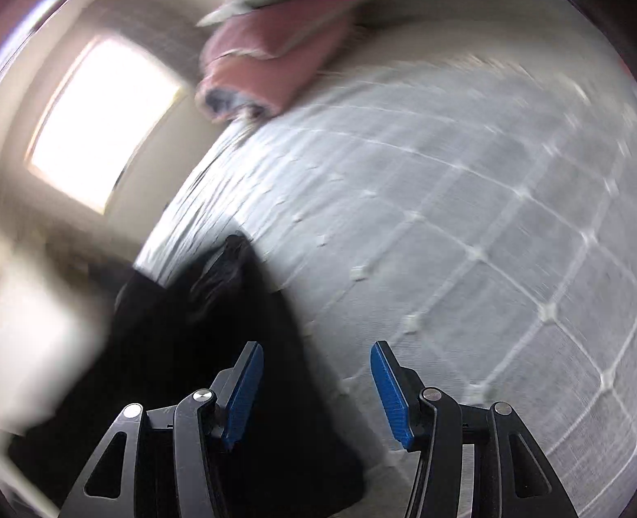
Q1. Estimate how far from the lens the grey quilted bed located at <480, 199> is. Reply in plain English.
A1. In this image, the depth of the grey quilted bed located at <480, 199> is roughly 0.180m.

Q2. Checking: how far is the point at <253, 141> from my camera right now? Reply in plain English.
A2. The camera sees the point at <253, 141> at a depth of 0.675m.

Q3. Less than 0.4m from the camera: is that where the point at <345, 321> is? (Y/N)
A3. Y

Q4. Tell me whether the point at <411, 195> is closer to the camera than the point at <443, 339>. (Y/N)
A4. N

